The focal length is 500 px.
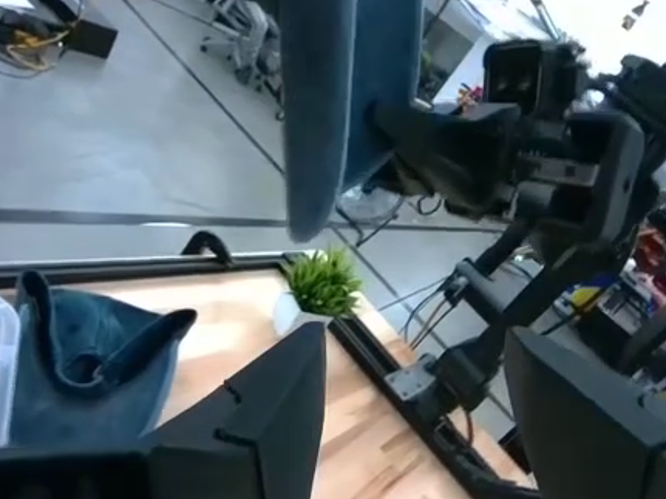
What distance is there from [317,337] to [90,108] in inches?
124.28

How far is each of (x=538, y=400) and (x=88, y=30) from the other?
12.183 feet

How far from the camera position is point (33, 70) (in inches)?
111.69

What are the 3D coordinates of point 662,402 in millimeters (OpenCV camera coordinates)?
(47, 22, 67)

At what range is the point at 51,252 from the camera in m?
1.900

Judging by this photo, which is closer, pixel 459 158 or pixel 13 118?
pixel 459 158

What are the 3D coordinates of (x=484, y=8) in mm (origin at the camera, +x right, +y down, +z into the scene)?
(1338, -2125, 4329)

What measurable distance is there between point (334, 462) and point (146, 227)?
192.8 centimetres

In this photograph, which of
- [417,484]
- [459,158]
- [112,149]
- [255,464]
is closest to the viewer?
[255,464]

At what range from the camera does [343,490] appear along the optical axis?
604 millimetres

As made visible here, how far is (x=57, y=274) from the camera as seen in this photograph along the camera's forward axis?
604 millimetres

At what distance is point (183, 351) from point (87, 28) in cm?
320.3

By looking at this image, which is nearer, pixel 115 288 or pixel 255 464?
pixel 255 464

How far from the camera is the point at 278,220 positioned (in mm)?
3141

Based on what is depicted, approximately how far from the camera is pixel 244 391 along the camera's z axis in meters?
0.074

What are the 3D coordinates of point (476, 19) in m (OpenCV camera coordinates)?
(1.270, -2.028, 4.332)

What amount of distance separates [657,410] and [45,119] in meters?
2.925

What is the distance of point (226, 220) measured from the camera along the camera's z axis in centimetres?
277.0

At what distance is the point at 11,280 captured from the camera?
565 mm

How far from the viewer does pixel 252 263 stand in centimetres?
87.1

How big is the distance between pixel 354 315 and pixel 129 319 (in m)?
0.426

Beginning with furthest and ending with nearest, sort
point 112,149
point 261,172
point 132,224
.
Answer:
1. point 261,172
2. point 112,149
3. point 132,224

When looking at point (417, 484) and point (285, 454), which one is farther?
point (417, 484)
